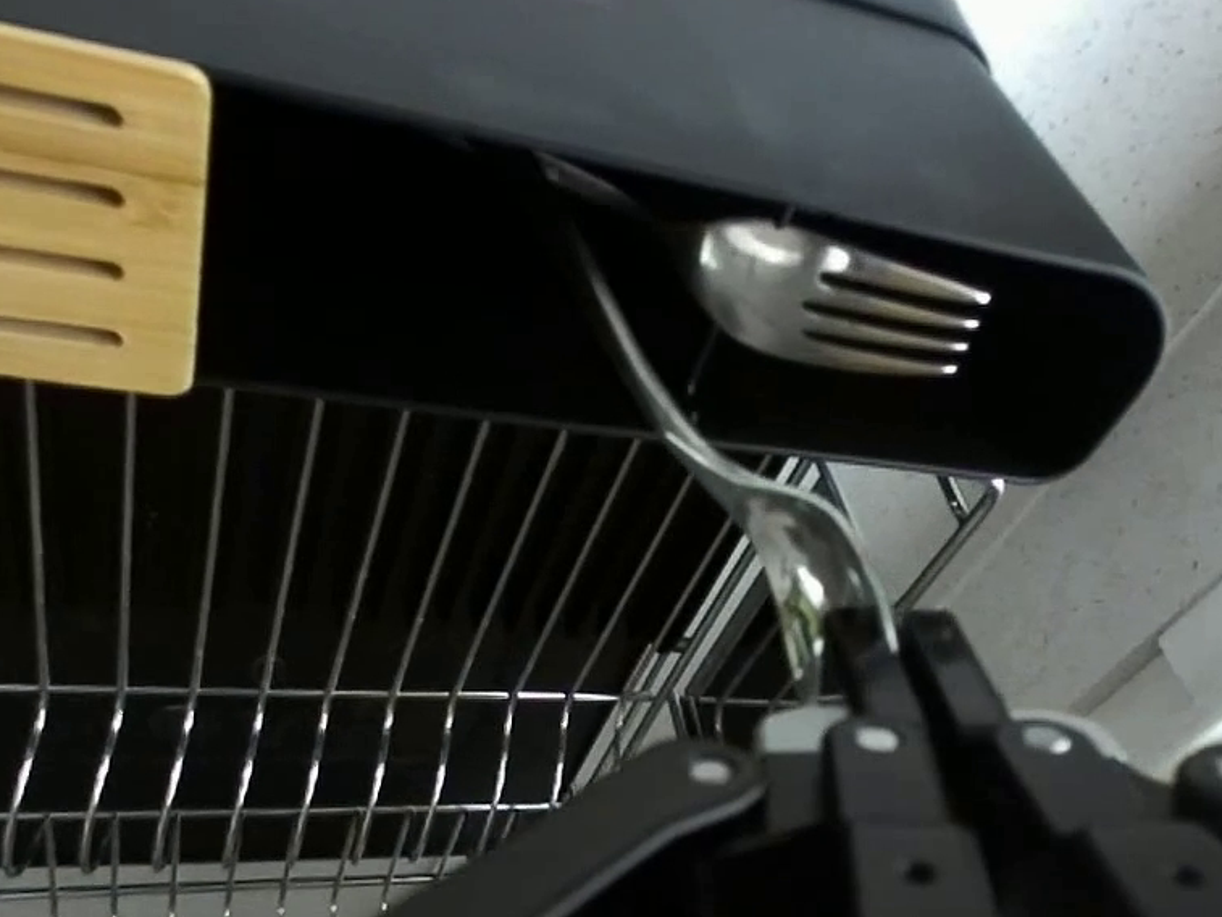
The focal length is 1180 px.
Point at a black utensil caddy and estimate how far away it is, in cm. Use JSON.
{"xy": [664, 70], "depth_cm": 22.7}
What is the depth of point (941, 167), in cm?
23.9
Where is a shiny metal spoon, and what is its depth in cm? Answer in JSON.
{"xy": [817, 562], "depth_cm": 16.3}
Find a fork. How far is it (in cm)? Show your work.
Location: (830, 296)
Endpoints: (678, 255), (967, 351)
Apparent span = √((967 − 678)² + (351 − 255)²) = 305 px
True span ≈ 5.9 cm
Distance = focal length × true span ÷ apparent span = 1180 × 5.9 ÷ 305 = 22.8 cm
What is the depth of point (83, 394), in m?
0.33
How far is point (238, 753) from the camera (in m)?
0.48
